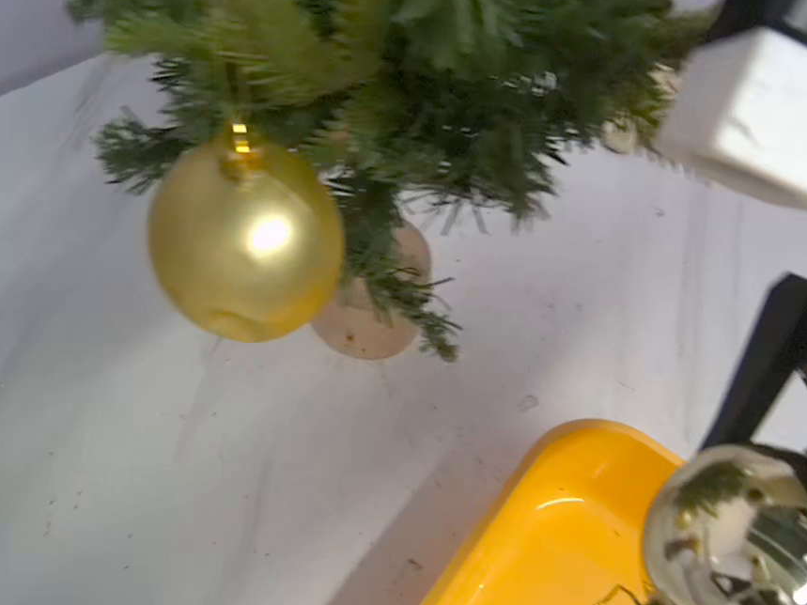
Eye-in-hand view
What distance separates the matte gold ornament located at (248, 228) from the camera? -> The matte gold ornament located at (248, 228) sits about 17.4cm away.
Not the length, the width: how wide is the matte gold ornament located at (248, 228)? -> It's about 5.4cm across.
